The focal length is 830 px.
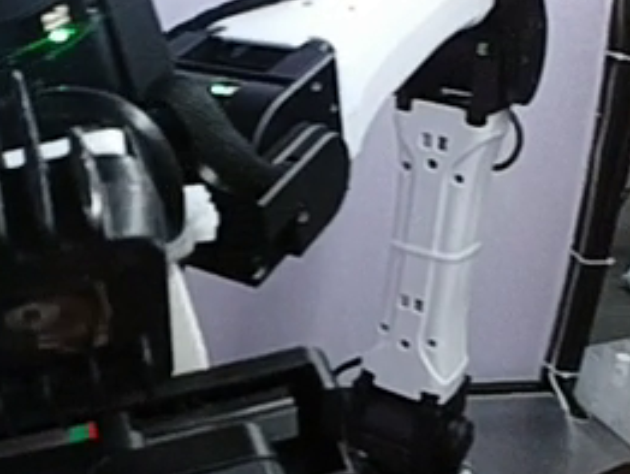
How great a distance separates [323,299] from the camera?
0.794 m

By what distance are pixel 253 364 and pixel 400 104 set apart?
341 millimetres

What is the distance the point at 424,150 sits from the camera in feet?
1.602

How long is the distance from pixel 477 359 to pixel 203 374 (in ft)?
2.389

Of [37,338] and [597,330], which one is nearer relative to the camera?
[37,338]

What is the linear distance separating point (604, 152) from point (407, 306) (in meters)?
0.363

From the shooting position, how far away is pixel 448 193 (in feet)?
1.611

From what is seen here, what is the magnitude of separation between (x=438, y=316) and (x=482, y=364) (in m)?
0.367

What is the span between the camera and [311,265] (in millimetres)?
780

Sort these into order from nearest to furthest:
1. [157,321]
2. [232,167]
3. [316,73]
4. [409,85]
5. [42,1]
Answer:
[157,321] → [42,1] → [232,167] → [316,73] → [409,85]

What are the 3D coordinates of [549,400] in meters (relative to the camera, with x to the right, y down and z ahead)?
(0.252, 0.168, 0.844)

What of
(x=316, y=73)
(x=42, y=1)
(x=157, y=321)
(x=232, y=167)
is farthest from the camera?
(x=316, y=73)

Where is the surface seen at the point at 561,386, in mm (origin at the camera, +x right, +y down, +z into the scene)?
(268, 155, 857)

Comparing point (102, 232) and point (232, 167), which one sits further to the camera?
point (232, 167)

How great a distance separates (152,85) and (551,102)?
0.617 metres

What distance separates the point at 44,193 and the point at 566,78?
74.0 cm

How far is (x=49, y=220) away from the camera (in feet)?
0.275

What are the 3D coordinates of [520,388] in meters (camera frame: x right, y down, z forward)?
(0.225, 0.159, 0.867)

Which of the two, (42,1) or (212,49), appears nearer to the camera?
(42,1)

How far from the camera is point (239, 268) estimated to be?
0.819 feet

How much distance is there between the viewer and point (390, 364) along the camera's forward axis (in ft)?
1.771

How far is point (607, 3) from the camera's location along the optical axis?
73.6cm

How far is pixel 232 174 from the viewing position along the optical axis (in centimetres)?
23.8
